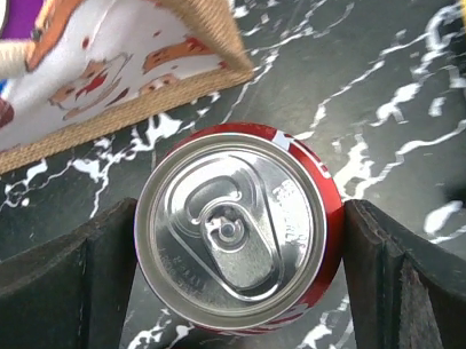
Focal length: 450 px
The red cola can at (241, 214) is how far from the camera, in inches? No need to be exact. roughly 5 in
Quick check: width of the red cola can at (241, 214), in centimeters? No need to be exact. roughly 6 cm
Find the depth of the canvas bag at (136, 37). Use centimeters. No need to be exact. roughly 17 cm
